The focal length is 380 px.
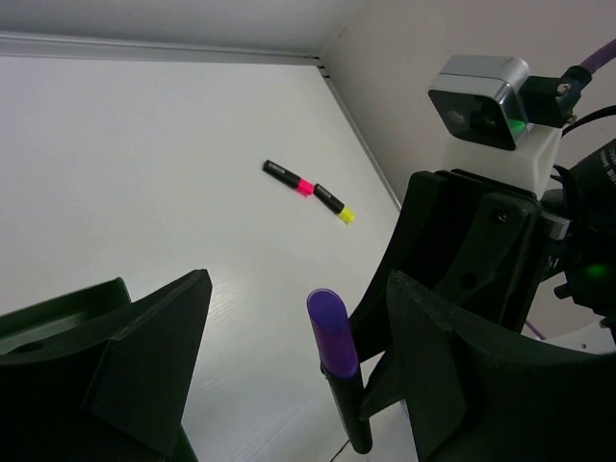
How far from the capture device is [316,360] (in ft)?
1.967

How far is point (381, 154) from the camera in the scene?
1.007 meters

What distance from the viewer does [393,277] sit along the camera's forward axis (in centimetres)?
13.8

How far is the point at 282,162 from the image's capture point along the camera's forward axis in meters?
0.731

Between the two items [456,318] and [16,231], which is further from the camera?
[16,231]

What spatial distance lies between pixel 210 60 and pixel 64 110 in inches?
11.97

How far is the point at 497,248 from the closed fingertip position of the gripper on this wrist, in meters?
0.097

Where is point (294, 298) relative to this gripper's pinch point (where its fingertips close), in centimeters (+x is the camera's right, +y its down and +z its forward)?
(-2.2, 9.2, 47.2)

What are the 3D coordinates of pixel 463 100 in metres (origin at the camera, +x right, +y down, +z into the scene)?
(0.073, -0.063, 0.180)

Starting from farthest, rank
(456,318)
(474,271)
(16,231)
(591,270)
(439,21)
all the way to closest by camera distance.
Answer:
(439,21)
(16,231)
(591,270)
(474,271)
(456,318)

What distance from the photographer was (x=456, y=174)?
20.3 centimetres

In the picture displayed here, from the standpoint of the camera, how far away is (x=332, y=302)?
6.36 inches

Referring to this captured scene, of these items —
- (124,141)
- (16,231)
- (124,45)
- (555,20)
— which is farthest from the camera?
(555,20)

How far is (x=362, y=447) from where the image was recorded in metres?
0.199

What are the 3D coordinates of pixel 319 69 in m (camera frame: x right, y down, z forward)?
(0.019, -0.414, 0.963)

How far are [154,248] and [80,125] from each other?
0.199 metres

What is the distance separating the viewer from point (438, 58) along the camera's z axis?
0.837 metres

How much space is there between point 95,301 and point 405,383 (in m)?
0.267

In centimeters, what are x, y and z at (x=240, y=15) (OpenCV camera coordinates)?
(-13.8, -41.7, 72.4)

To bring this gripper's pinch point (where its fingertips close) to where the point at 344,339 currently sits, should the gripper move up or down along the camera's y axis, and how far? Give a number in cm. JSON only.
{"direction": "down", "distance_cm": 2.8}

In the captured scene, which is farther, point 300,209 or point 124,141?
point 300,209

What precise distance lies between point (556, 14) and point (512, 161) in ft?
2.285

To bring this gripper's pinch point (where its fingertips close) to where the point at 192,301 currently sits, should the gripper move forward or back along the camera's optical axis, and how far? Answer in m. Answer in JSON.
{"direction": "back", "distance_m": 0.020}

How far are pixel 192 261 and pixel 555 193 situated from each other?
1.466 ft

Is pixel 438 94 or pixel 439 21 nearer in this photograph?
pixel 438 94

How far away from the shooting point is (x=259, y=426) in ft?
1.649
